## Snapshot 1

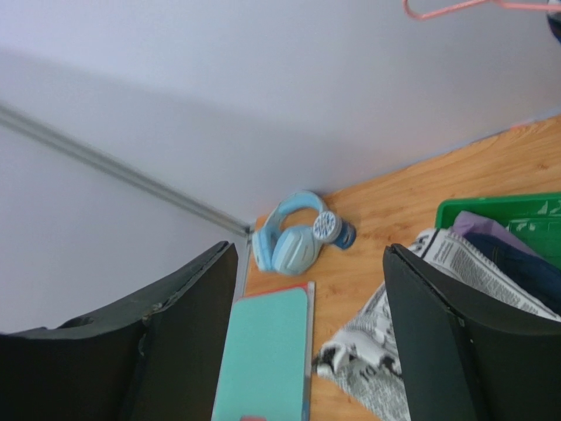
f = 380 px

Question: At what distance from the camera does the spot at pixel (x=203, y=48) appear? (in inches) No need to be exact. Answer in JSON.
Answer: {"estimate_in": 23}

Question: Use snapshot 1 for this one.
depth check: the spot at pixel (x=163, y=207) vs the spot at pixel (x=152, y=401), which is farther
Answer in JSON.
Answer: {"estimate": "spot at pixel (x=163, y=207)"}

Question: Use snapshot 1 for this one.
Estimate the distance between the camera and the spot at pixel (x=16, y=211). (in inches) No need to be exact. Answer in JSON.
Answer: {"estimate_in": 30}

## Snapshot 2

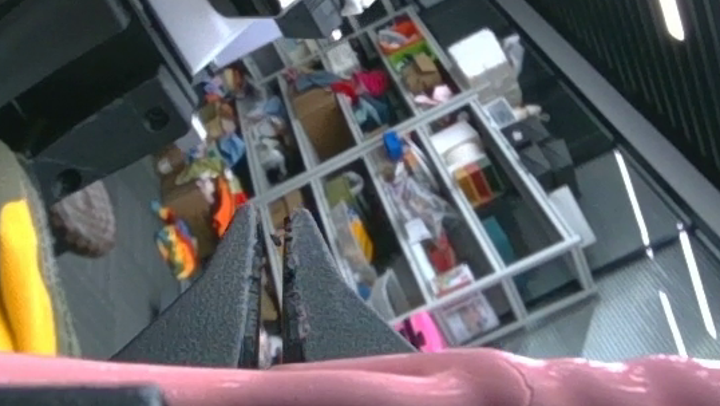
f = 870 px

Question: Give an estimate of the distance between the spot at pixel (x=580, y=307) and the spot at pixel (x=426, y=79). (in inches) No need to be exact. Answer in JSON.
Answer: {"estimate_in": 67}

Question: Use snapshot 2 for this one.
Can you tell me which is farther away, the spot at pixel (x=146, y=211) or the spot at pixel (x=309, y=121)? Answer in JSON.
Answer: {"estimate": "spot at pixel (x=309, y=121)"}

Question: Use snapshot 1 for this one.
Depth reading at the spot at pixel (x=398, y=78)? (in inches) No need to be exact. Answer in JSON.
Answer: {"estimate_in": 23}

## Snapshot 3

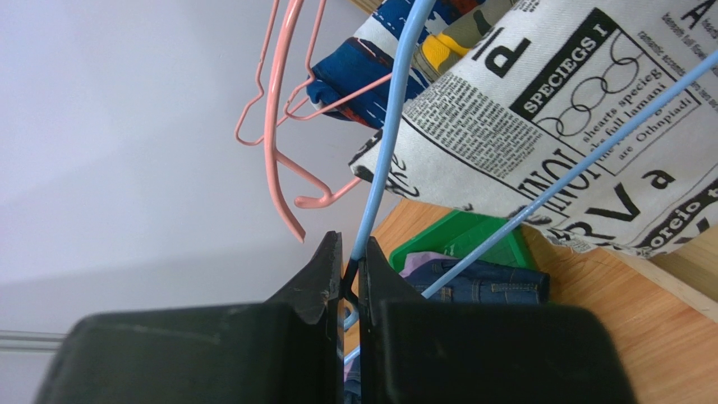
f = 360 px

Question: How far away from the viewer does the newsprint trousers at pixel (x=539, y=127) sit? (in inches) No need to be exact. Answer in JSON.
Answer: {"estimate_in": 8}

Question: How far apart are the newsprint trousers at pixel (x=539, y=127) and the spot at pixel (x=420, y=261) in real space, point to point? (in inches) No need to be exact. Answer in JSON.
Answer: {"estimate_in": 18}

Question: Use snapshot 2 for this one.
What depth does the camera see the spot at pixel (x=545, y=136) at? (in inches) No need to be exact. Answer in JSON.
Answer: {"estimate_in": 207}

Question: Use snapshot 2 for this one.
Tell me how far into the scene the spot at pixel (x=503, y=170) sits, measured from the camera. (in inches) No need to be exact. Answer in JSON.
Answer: {"estimate_in": 201}

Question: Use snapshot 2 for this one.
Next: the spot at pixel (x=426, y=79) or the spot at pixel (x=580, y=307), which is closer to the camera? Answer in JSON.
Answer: {"estimate": "spot at pixel (x=580, y=307)"}

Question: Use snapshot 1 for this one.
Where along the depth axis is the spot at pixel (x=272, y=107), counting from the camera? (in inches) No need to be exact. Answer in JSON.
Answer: {"estimate_in": 27}

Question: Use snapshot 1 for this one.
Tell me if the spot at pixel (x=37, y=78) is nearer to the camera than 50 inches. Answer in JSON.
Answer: {"estimate": true}

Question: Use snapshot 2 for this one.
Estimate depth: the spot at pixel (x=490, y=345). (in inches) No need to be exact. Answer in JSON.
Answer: {"estimate_in": 184}

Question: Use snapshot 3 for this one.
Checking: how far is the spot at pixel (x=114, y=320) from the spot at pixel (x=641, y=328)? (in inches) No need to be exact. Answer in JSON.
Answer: {"estimate_in": 21}

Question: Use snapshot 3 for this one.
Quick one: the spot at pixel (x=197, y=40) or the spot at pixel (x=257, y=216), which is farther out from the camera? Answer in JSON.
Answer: {"estimate": "spot at pixel (x=257, y=216)"}

